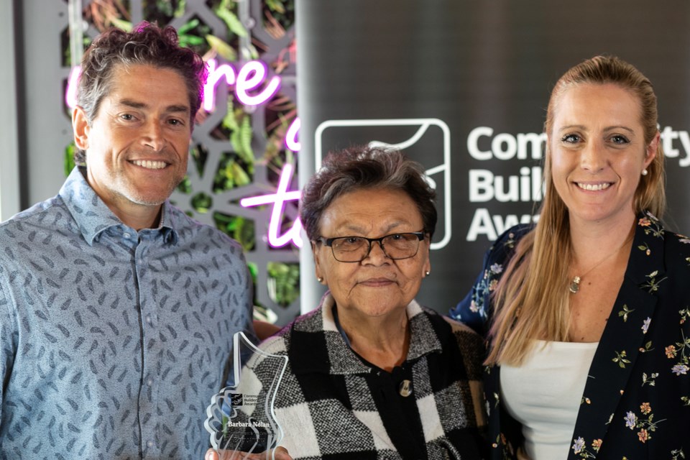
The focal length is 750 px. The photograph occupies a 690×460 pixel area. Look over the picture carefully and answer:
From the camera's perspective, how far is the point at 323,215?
7.66 ft

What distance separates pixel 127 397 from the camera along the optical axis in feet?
6.78

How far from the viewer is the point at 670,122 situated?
324 cm

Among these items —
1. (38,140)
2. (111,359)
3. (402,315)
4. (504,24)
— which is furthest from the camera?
(38,140)

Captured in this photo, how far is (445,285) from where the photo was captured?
339 cm

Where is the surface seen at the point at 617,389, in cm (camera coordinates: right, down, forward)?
(76, 44, 210)

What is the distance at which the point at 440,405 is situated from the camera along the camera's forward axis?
7.45ft

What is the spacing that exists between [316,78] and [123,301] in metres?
1.65

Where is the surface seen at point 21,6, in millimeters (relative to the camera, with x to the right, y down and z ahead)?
(-2044, -1409, 4746)

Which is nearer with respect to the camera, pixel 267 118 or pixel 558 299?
pixel 558 299

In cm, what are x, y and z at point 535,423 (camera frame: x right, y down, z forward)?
(59, 60, 232)

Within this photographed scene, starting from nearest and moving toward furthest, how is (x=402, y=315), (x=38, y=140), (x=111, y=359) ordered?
1. (x=111, y=359)
2. (x=402, y=315)
3. (x=38, y=140)

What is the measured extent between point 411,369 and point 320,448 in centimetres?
37

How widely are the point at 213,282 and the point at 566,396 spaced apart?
112cm

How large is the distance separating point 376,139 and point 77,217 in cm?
160

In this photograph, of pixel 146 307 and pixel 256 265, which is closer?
pixel 146 307

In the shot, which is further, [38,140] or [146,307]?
[38,140]

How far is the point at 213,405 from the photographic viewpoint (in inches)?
75.7

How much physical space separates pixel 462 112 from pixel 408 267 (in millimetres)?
1292

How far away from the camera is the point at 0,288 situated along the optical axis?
1933 millimetres

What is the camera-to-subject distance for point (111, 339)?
206 cm

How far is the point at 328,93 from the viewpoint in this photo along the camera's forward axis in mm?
3396

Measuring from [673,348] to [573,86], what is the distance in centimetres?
83
